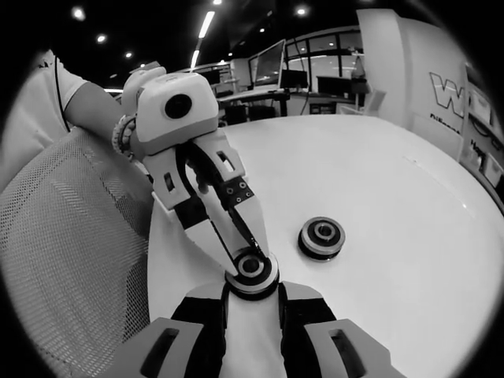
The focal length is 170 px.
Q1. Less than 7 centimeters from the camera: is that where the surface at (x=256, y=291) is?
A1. No

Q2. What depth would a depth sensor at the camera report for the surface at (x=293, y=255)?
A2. 14.5 centimeters

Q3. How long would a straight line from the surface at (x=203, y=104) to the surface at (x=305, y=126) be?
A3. 43.4 centimeters

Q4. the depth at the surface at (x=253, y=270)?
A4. 11.8 centimeters

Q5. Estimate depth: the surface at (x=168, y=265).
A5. 14.4 centimeters

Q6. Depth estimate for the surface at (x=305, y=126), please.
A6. 47.0 centimeters

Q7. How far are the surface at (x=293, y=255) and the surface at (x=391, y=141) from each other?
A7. 55.2 centimeters

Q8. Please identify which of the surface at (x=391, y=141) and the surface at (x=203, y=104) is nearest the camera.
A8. The surface at (x=203, y=104)

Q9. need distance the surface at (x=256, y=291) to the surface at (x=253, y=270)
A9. 1.6 centimeters

